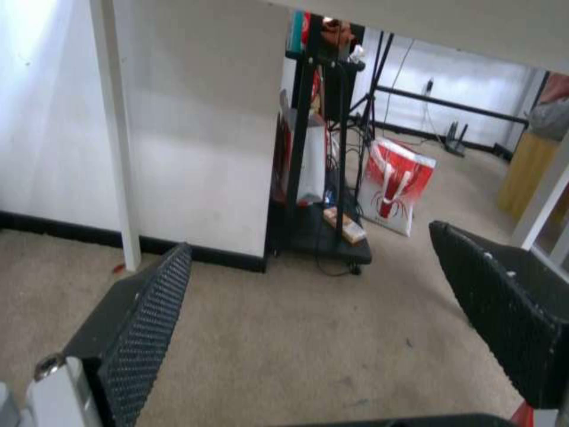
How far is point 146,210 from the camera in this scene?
927 mm

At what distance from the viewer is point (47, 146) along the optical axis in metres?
0.842

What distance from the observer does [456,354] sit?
2.993 feet

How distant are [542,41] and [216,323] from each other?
2.615 ft

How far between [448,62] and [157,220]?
2.806 m

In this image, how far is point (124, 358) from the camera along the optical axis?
0.247 feet

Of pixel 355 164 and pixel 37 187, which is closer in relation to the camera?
pixel 37 187

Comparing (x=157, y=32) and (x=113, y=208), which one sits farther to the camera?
(x=113, y=208)

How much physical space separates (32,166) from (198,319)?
625 millimetres

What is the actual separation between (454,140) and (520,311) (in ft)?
10.722

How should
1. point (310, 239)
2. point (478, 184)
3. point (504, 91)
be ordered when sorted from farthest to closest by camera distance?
point (504, 91) > point (478, 184) > point (310, 239)

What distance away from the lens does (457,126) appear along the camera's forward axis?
2.877 meters

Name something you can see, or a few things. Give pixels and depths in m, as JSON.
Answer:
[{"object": "red-and-white tote", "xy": [395, 185], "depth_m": 1.321}]

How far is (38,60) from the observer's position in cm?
75.2

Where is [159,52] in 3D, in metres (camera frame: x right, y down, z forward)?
(-0.337, -0.327, 0.749)

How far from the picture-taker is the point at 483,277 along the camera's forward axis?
0.085m

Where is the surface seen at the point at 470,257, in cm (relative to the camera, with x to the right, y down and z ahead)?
(5.8, 0.9, 9.1)

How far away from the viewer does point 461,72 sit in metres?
2.698
